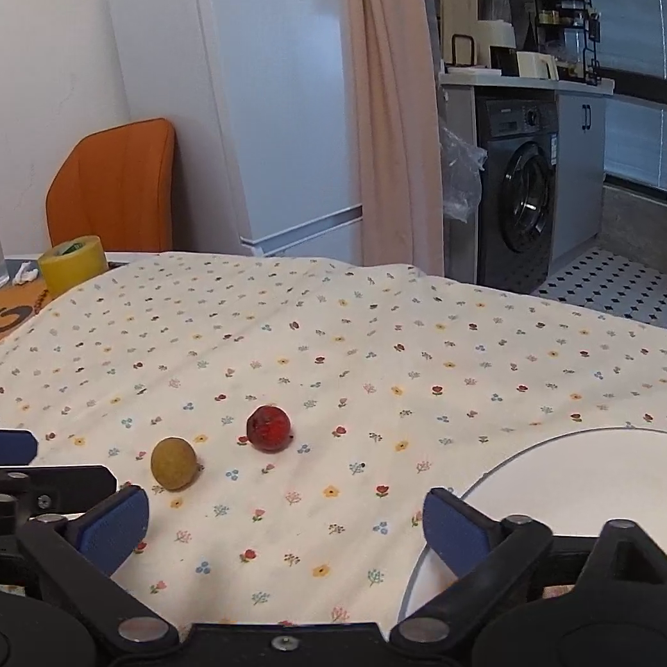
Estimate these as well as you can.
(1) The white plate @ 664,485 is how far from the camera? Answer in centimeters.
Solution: 16.4 centimeters.
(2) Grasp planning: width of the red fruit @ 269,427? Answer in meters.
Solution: 0.024 meters.
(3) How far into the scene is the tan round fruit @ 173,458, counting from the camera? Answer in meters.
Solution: 0.241 meters.
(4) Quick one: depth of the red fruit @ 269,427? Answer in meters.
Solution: 0.253 meters.
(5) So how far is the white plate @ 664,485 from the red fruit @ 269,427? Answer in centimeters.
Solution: 20.4 centimeters.
